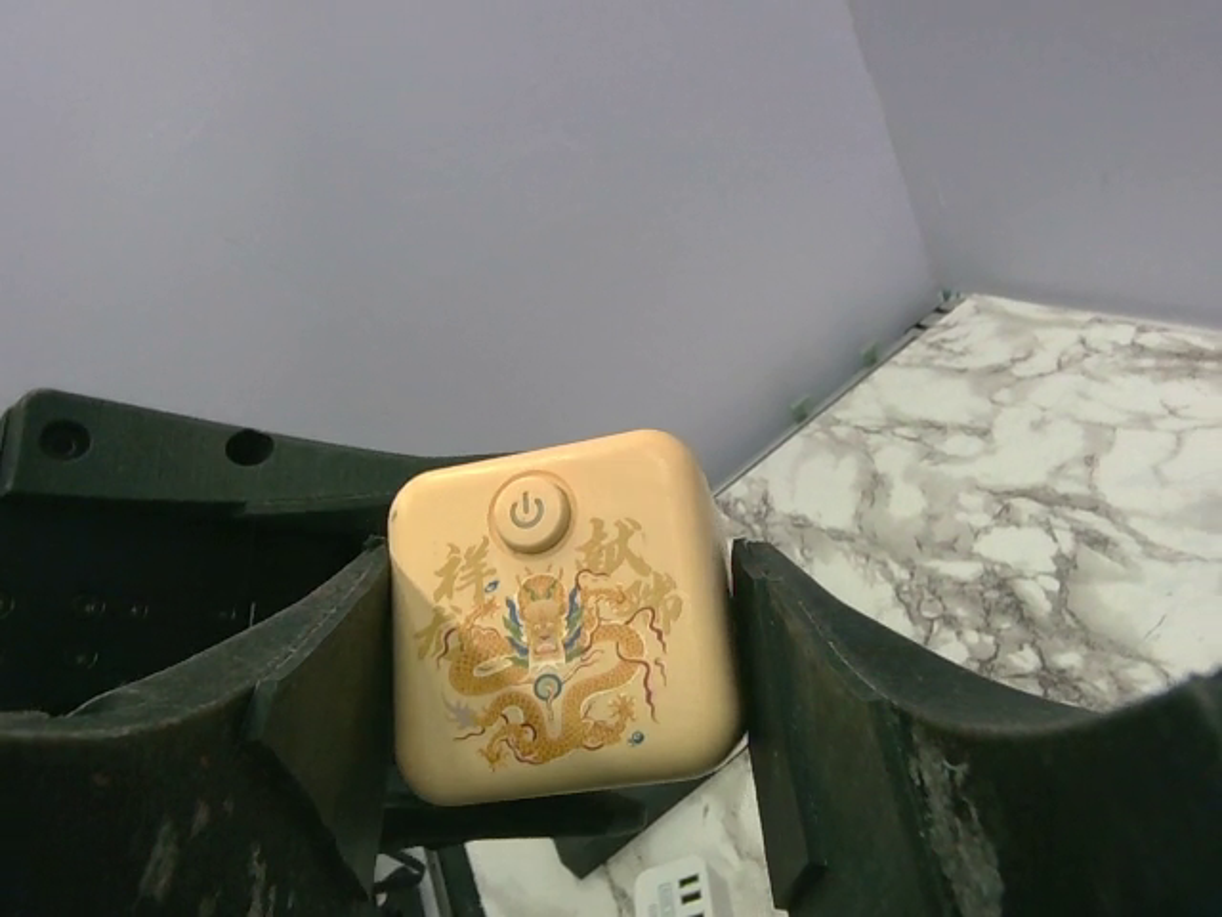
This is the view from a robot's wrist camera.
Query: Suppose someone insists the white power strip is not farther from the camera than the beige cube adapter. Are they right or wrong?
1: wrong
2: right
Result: 1
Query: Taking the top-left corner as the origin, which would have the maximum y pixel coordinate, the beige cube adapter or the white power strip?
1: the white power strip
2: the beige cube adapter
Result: 1
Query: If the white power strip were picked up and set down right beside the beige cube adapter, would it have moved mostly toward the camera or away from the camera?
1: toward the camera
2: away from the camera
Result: 1
